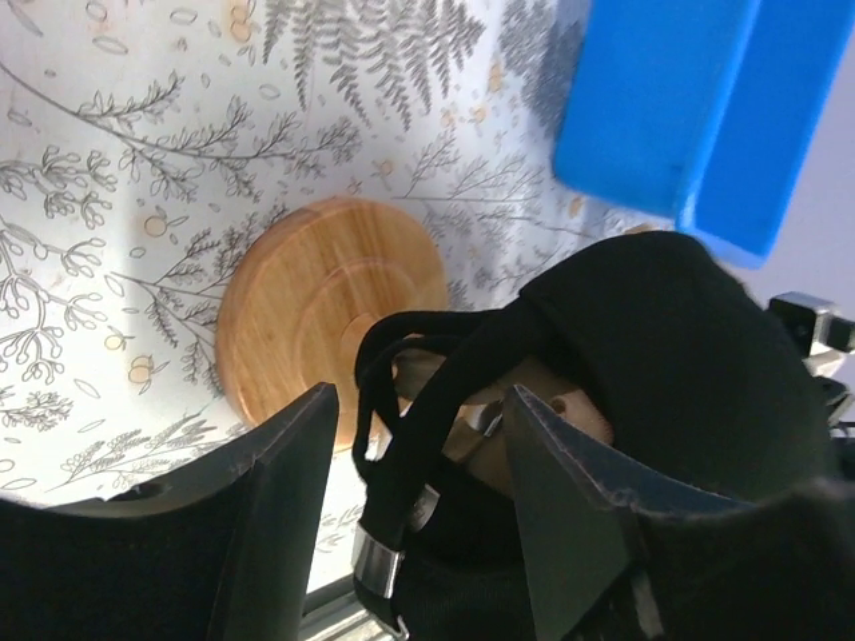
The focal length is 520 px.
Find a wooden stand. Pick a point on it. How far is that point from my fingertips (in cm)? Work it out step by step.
Where the fingertips would meet: at (417, 393), depth ~ 14.9 cm
Wooden stand: at (345, 263), depth ~ 27.9 cm
Ahead = object depth - fingertip depth = 27.9 - 14.9 = 13.0 cm
Right of the fingertips ~ -4.2 cm
Down from the fingertips ~ -5.3 cm
Straight-line distance = sqrt(ahead**2 + right**2 + down**2) = sqrt(13.0**2 + (-4.2)**2 + (-5.3)**2) = 14.7 cm
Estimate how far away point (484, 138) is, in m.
0.362
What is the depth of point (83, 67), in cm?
19.2
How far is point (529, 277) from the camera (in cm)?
45.9
